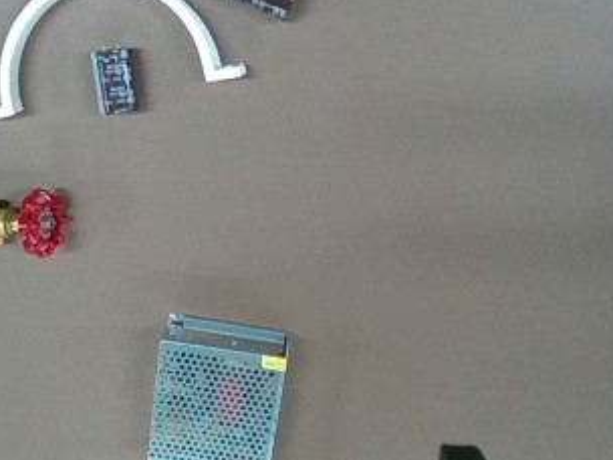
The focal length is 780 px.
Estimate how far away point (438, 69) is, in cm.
57.8
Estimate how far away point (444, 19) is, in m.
0.569
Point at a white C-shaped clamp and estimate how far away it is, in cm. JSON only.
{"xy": [11, 61], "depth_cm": 57.8}
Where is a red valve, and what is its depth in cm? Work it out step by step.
Pixel: (41, 218)
Endpoints: (35, 254), (49, 191)
Apparent span = sqrt((49 - 35)^2 + (254 - 191)^2) = 65 px
Actual span ≈ 4.9 cm
Distance = focal length * actual span / apparent span = 780 * 4.9 / 65 = 58.8 cm
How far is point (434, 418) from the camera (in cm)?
64.0
